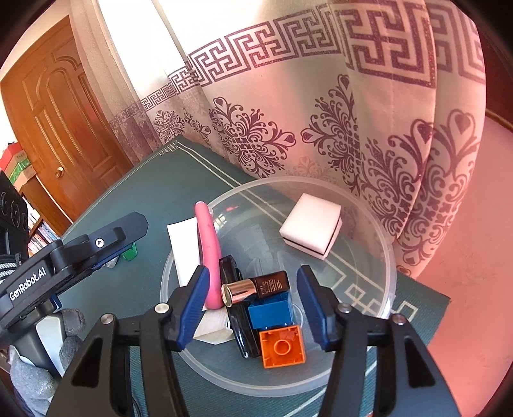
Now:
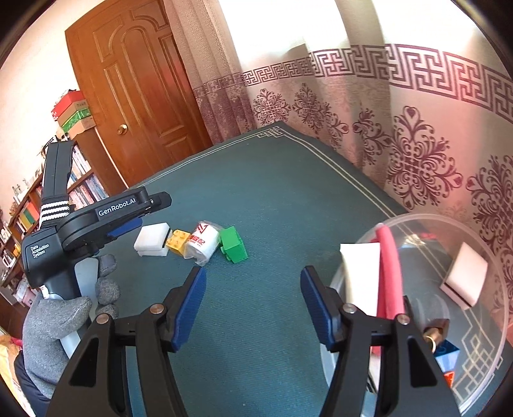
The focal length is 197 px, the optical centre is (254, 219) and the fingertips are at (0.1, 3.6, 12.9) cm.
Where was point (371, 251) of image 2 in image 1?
[191, 225]
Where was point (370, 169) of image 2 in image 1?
[233, 157]
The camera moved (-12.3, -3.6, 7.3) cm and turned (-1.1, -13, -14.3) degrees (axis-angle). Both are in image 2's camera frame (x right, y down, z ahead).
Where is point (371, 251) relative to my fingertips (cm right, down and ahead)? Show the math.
In image 1: (191, 225)
Lens distortion: too large to triangulate
Depth ≈ 14.6 cm
Right of the camera ≈ 10.1 cm
Down from the camera ≈ 2.8 cm
From the fingertips = (right, down, depth) − fingertips = (10.1, 2.8, 14.6) − (0.1, 3.6, 12.9) = (10.0, -0.8, 1.7) cm
Between the fingers? no
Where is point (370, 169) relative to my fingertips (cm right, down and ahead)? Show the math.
In image 1: (233, 157)
Lens distortion: too large to triangulate
Depth ≈ 27.7 cm
Right of the camera ≈ 19.2 cm
Down from the camera ≈ -8.1 cm
From the fingertips = (right, down, depth) − fingertips = (19.2, -8.1, 27.7) − (0.1, 3.6, 12.9) = (19.1, -11.7, 14.8) cm
Between the fingers? no
